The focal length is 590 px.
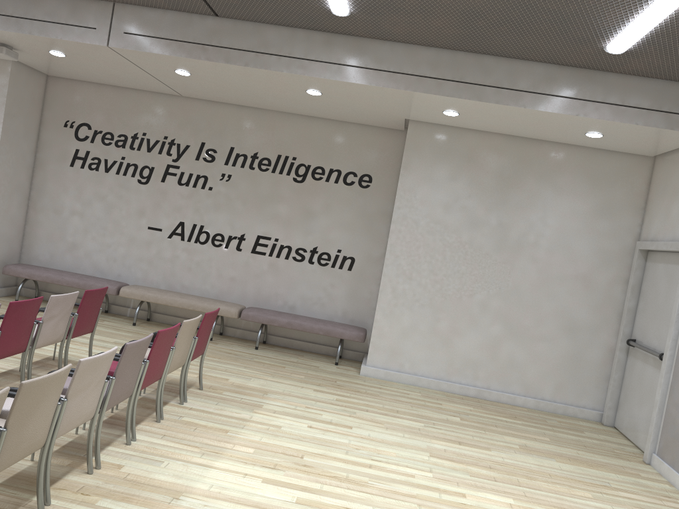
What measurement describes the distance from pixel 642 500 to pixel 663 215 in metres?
3.44

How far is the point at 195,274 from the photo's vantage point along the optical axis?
9.11m

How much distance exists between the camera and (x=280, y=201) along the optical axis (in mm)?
8941

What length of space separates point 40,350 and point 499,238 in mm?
5752

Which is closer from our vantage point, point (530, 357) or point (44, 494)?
point (44, 494)

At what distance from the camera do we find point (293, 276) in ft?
29.4

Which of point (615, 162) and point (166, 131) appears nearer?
point (615, 162)

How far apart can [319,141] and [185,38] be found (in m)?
2.78

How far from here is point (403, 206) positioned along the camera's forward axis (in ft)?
26.0

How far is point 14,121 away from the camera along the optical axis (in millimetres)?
8708

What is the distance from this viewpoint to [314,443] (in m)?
5.19

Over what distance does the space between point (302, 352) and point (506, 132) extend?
167 inches

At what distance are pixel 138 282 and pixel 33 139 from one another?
2783 mm

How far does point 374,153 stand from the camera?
8785 mm

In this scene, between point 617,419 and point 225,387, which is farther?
point 617,419

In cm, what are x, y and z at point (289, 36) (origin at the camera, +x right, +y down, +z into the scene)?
(-55, -241, 647)

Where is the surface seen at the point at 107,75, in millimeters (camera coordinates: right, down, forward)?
(-3312, -2563, 8379)

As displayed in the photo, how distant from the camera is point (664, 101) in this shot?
609 centimetres

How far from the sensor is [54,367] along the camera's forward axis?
19.9ft

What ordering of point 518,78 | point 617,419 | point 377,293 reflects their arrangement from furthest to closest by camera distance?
point 377,293
point 617,419
point 518,78

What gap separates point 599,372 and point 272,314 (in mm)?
4501

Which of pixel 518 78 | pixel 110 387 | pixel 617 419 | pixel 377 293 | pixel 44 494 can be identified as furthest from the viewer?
pixel 377 293

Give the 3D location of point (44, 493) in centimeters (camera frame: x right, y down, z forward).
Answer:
(-174, 141, 347)
